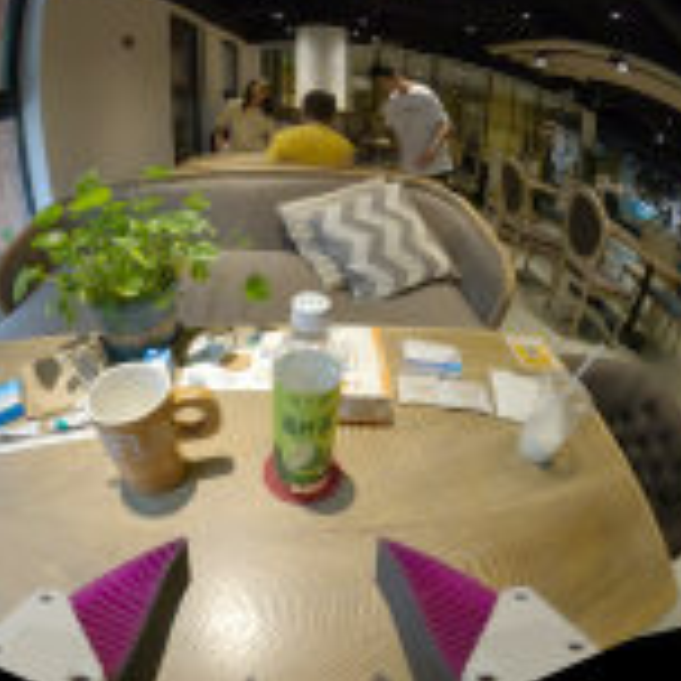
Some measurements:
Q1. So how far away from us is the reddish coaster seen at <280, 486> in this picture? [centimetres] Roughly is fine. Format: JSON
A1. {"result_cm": 41}

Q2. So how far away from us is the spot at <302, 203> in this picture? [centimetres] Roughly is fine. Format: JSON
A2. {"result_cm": 139}

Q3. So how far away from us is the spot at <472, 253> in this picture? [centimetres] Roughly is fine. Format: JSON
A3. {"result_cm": 131}

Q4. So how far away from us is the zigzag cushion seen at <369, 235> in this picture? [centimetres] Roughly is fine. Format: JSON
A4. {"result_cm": 128}

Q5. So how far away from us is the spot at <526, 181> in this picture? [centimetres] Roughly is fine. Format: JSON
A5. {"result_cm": 245}

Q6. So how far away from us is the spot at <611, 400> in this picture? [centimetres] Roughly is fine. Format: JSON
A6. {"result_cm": 86}

